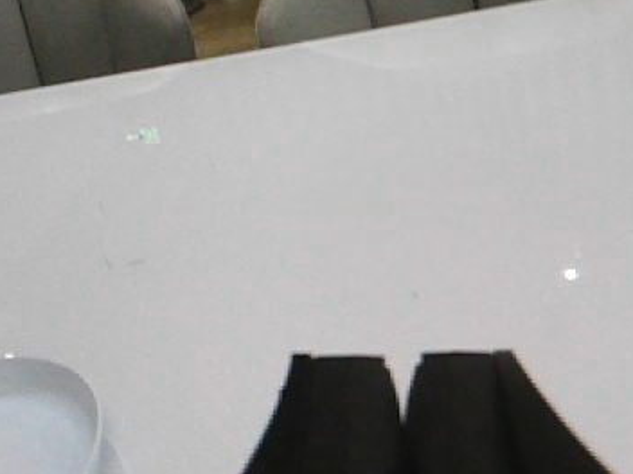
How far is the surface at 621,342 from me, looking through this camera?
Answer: 16.0 inches
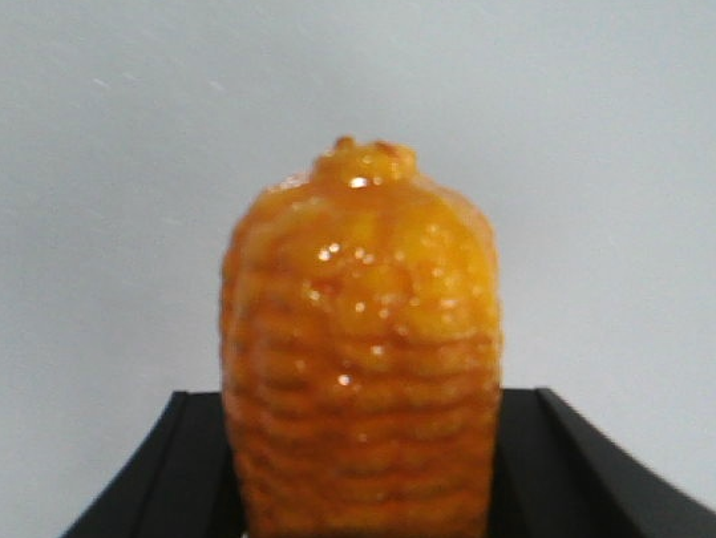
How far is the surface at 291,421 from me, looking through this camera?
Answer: 3.4 inches
